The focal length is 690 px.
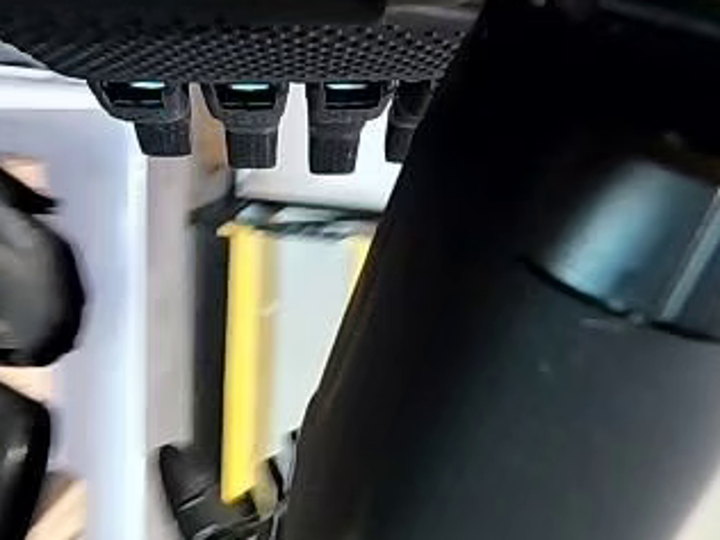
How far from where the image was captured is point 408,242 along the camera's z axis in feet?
0.244

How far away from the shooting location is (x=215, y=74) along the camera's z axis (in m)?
0.090

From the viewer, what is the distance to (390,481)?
0.267ft

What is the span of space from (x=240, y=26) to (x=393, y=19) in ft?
0.054

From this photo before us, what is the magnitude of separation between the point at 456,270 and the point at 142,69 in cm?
4.9

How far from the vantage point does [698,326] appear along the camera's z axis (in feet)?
0.216

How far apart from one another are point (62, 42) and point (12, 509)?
23.65 inches

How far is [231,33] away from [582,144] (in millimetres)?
42

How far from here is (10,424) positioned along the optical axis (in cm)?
57.7

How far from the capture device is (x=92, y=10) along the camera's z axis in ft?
0.214

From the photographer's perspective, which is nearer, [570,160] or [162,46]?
[570,160]

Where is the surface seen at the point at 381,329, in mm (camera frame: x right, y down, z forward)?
(2, 6, 79)

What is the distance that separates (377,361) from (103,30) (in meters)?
0.048

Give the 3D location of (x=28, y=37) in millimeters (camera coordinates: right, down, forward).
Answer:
(-38, -26, 74)

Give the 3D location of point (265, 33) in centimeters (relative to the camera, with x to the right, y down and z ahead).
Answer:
(-1.1, -2.8, 7.8)

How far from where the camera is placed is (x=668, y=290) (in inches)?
2.50

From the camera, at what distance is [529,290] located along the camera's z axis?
66 mm

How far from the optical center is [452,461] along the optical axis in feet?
0.254
